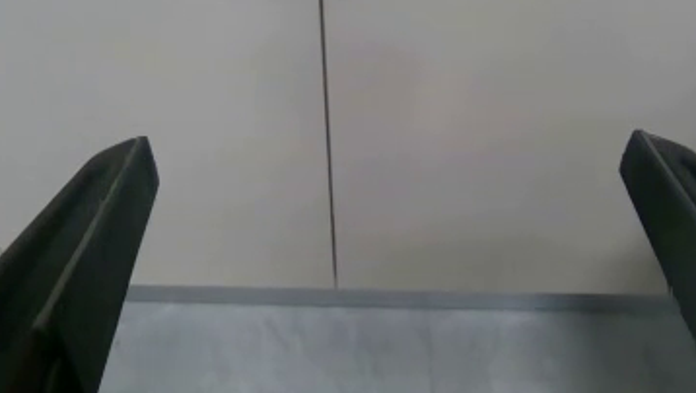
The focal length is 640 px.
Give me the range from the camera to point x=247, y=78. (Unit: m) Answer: 0.552 m
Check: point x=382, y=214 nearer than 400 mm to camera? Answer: No
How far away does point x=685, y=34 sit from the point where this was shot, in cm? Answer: 51.1 cm
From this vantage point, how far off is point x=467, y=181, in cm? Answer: 63.2 cm
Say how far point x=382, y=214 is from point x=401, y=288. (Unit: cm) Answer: 13.0 cm
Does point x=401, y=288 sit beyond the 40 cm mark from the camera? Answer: Yes
